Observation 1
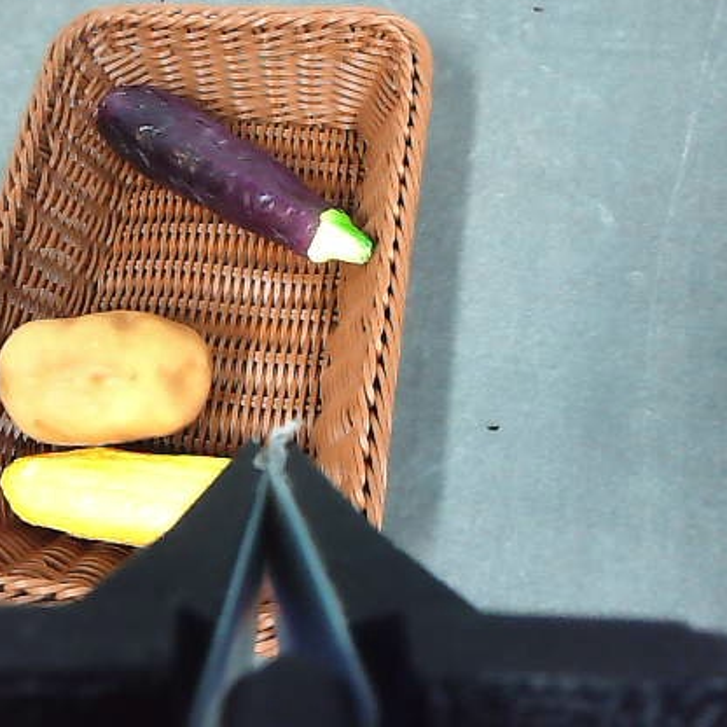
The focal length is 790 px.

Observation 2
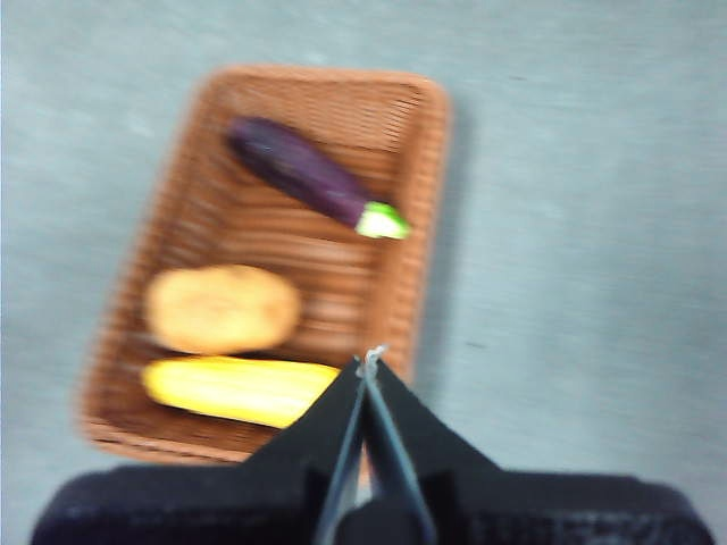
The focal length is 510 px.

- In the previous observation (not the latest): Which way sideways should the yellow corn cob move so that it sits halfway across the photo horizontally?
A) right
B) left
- A
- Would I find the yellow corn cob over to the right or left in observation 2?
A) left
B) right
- A
